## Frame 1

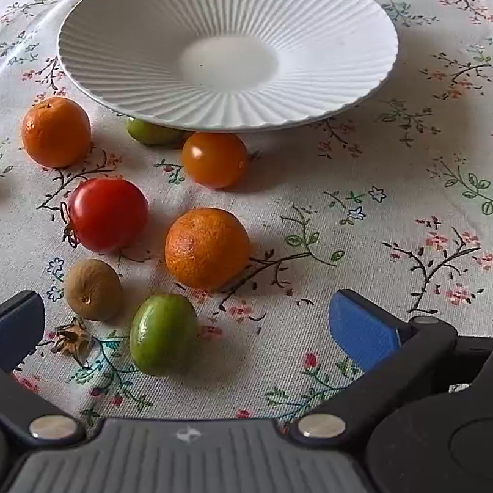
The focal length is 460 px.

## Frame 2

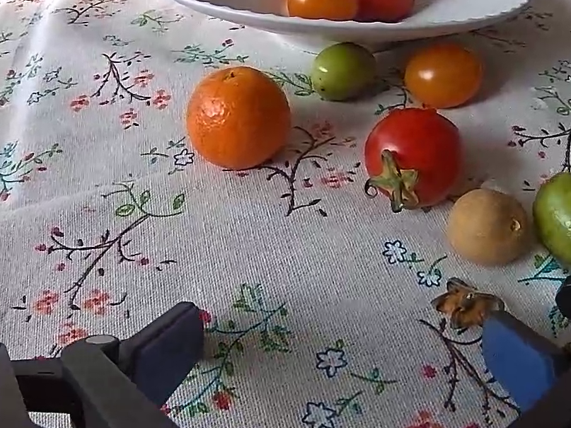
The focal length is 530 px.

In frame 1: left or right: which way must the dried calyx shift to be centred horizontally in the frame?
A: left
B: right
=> B
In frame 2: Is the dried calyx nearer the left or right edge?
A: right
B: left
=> A
